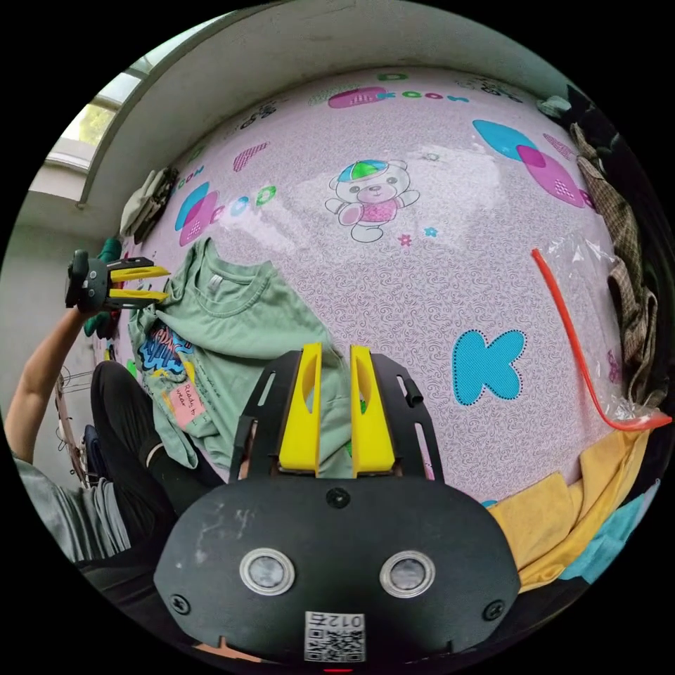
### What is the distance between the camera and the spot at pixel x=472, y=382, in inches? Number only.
7.7

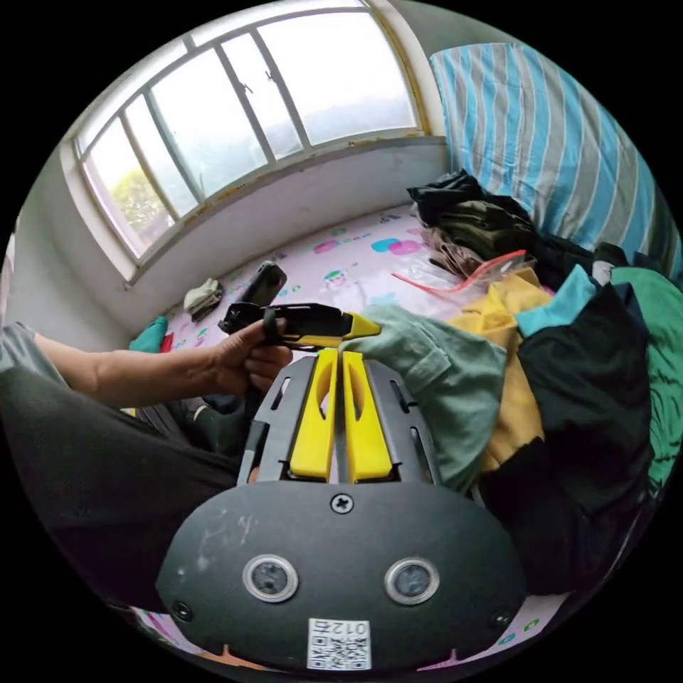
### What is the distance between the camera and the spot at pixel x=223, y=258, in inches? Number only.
50.6

